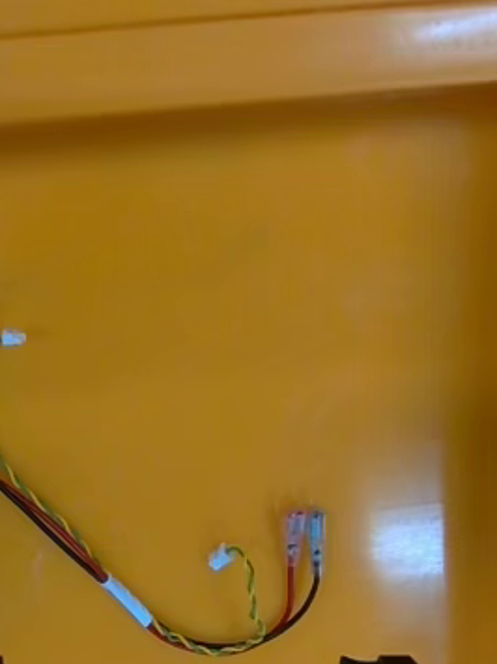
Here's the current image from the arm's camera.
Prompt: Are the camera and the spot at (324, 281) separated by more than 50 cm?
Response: No.

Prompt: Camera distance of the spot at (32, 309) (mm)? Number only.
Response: 211

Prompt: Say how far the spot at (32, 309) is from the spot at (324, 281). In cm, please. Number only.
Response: 8.7

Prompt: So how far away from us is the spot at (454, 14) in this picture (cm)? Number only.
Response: 14.2

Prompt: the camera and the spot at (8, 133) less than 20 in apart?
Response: Yes.

